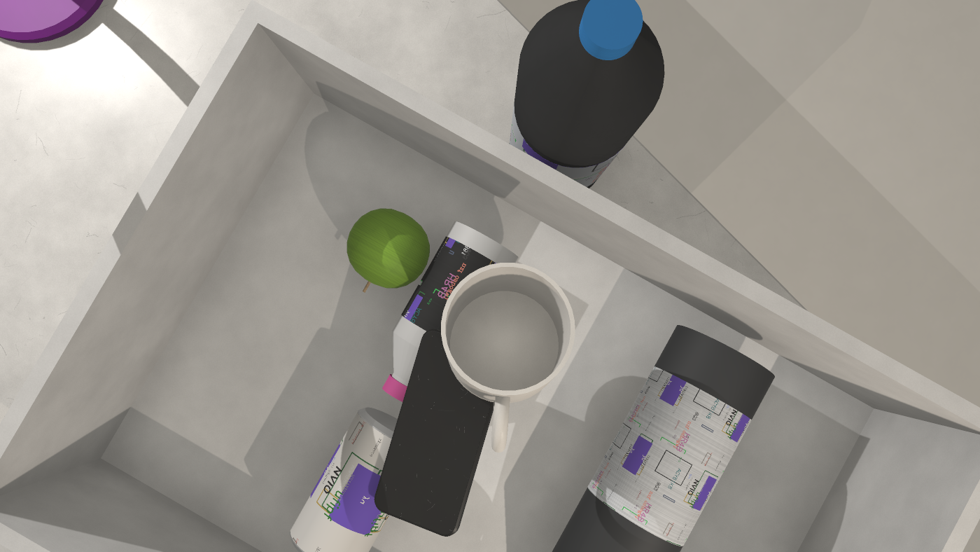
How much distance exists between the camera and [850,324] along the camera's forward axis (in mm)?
1621

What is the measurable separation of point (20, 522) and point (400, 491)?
0.855ft

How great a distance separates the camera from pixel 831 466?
0.671 meters

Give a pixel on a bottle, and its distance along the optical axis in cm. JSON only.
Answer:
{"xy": [585, 85], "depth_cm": 41.5}

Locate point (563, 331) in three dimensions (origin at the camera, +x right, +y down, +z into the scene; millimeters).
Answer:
(53, 40, 545)

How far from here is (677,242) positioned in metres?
0.513

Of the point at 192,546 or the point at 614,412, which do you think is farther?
the point at 614,412

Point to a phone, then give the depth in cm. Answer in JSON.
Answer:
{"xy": [433, 445], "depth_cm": 59.0}

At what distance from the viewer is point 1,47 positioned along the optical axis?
0.692 meters

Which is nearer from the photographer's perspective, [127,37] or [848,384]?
[848,384]

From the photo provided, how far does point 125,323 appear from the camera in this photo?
57.5cm

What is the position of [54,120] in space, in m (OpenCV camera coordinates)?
(-0.396, -0.142, 0.689)

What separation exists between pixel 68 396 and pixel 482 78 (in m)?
0.426

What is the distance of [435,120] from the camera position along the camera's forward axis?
0.517m

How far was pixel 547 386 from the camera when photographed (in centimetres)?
67.4

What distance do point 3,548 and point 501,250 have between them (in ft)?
1.687

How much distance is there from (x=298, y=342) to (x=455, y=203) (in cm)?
18.7

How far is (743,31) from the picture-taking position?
5.423 ft
